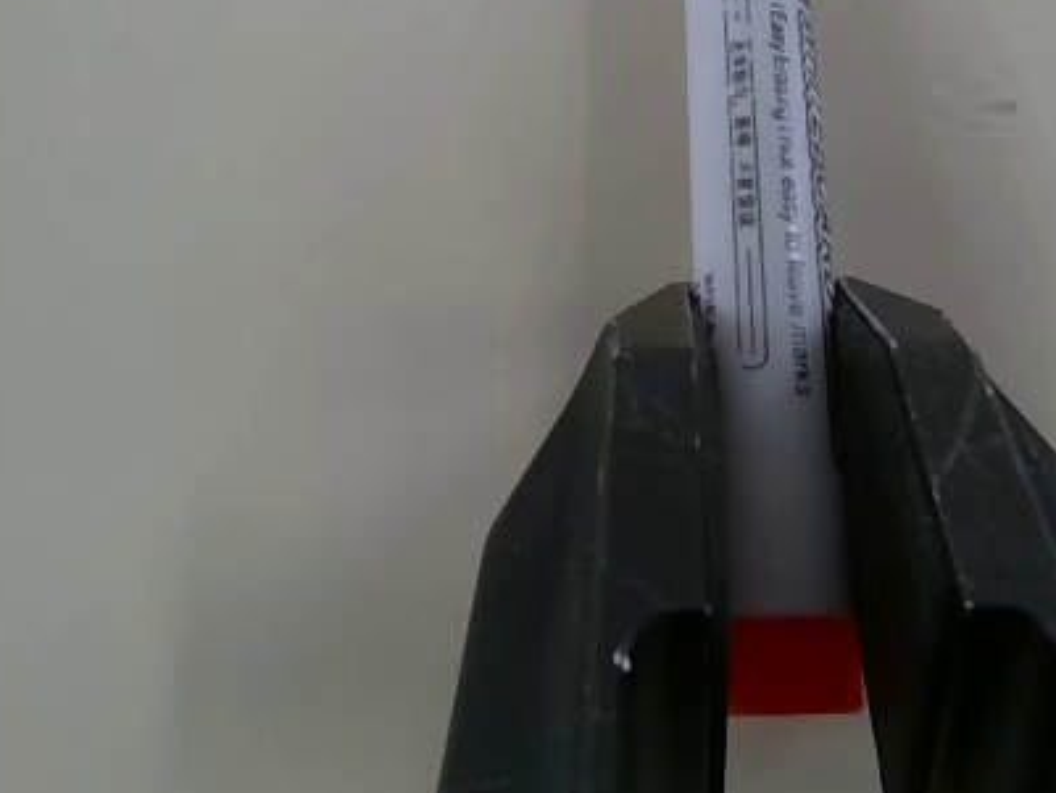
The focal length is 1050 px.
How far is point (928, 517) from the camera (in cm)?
6.5
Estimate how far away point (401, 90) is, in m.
0.120
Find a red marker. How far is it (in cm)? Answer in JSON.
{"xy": [765, 185], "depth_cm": 9.7}
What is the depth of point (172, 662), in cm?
9.8
